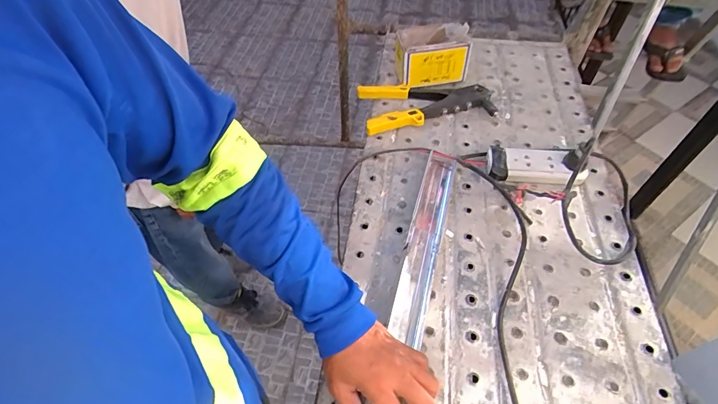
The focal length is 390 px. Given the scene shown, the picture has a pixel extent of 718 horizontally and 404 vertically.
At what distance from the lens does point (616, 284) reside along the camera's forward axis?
0.536 m

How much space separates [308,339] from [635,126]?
2058 millimetres

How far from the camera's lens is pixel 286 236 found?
396 mm

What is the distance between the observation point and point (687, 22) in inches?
50.86

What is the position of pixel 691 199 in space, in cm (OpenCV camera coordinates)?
(148.8, -0.9, 175.6)

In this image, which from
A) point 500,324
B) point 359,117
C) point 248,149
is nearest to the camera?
point 248,149

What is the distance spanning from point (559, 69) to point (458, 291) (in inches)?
24.45

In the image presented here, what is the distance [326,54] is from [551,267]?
224.2 cm

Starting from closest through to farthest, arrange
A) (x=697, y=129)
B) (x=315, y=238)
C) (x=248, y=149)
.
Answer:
(x=248, y=149) < (x=315, y=238) < (x=697, y=129)

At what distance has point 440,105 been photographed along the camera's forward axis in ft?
2.458

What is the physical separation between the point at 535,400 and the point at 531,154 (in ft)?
1.258

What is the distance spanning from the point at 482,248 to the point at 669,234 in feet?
5.364

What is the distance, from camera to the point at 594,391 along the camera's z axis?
0.451 meters

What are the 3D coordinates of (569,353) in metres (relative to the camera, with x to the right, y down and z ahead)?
(0.256, 0.185, 0.478)

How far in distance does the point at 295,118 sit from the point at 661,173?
1773 millimetres

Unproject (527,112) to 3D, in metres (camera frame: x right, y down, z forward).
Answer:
(0.327, -0.174, 0.762)

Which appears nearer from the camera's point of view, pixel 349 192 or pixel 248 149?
pixel 248 149

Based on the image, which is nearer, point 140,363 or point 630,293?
point 140,363

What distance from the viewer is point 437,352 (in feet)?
1.574

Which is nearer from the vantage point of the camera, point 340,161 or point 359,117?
point 340,161

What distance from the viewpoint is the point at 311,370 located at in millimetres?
1301

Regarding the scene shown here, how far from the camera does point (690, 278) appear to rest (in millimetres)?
1557

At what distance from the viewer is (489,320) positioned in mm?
503
